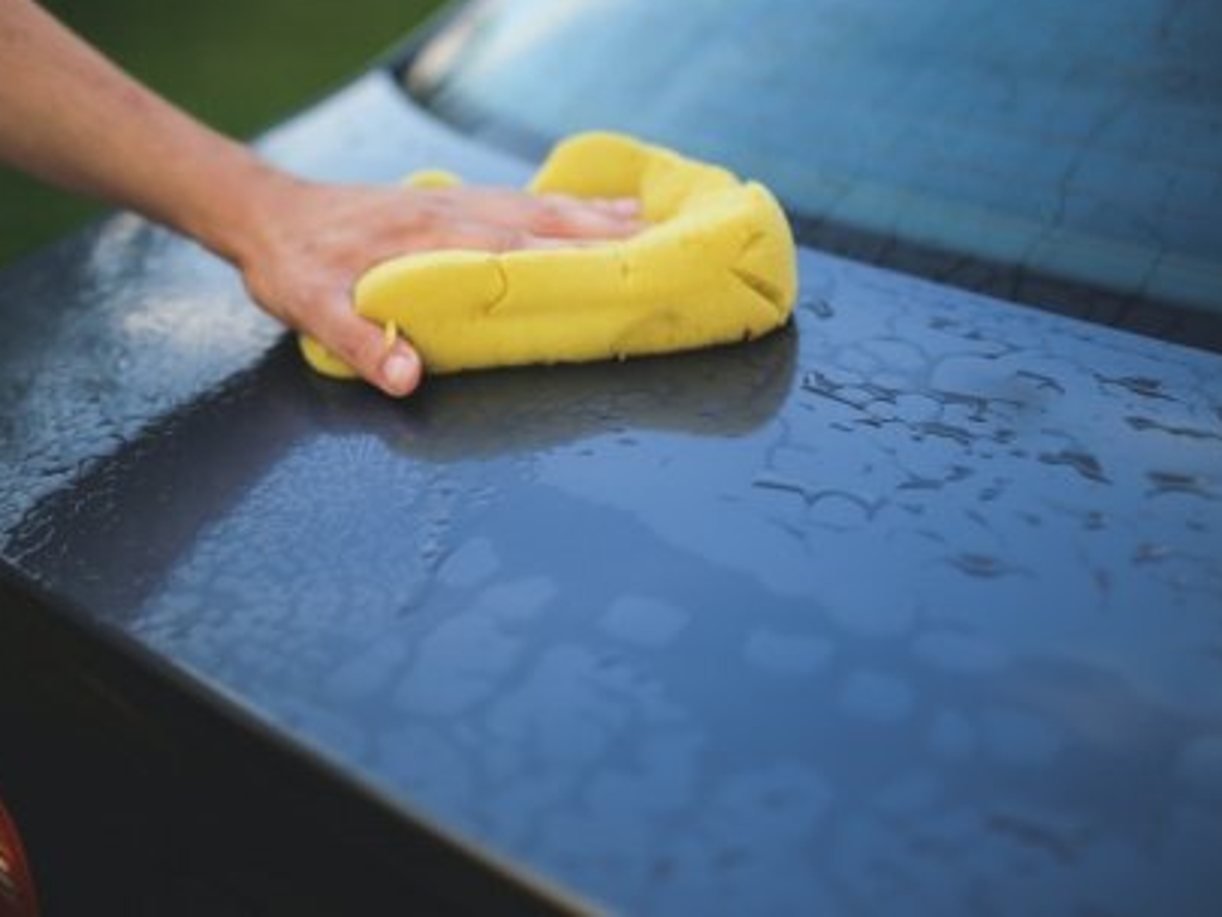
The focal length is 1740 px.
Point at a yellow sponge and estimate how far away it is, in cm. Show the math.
Position in the image: (592, 285)
Edges: (303, 339), (786, 230)
Apparent size = √((786 − 303)² + (339 − 230)²) = 495 px
True size ≈ 20.0 cm
Depth = focal length × true size ÷ apparent size = 1740 × 20.0 ÷ 495 = 70.3 cm
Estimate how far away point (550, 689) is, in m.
0.557
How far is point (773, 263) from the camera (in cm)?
71.0
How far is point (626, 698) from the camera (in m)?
0.552
